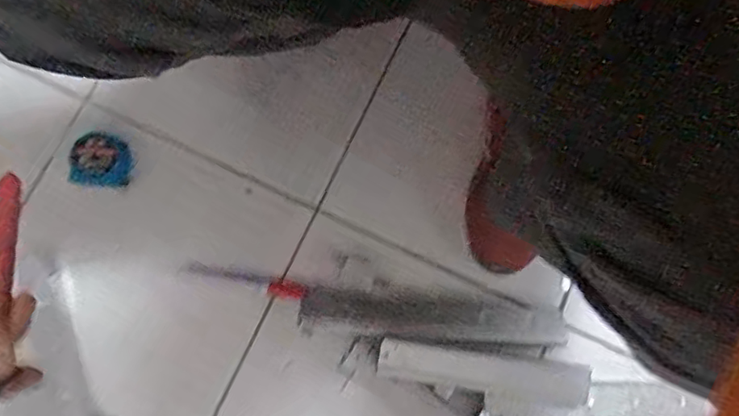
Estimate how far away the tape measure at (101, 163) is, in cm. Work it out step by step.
Endpoints: (68, 159), (134, 160)
True size ≈ 7.3 cm
Size in the image = √((134 - 68)² + (160 - 159)²) = 66 px
Focal length ≈ 580 px
Depth = focal length × true size / size in the image = 580 × 7.3 / 66 = 64.2 cm
